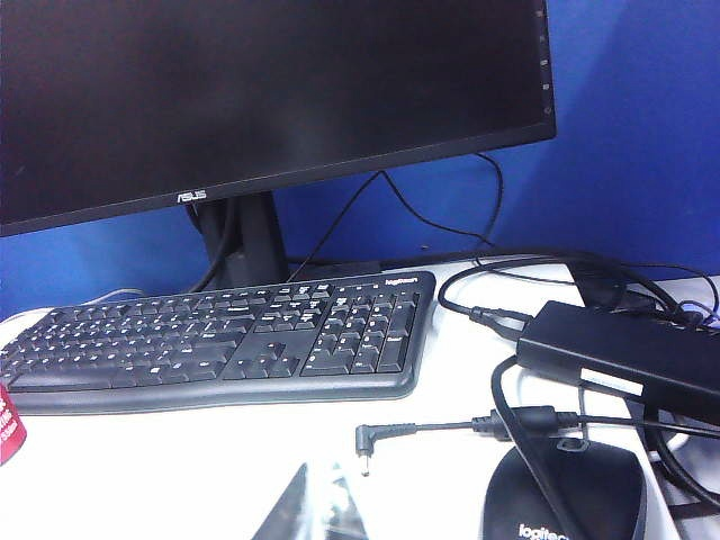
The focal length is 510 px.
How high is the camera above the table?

20.9 centimeters

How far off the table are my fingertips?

14.3 centimeters

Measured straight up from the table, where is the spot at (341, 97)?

19.4 centimeters

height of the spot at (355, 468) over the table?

0.0 centimeters

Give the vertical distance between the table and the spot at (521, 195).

5.0 centimeters

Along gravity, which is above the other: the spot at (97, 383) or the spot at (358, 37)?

the spot at (358, 37)

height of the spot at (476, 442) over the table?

0.0 centimeters

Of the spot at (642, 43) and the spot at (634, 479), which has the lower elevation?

the spot at (634, 479)

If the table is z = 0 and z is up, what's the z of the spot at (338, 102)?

19.0 centimeters

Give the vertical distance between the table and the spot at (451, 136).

14.9 centimeters

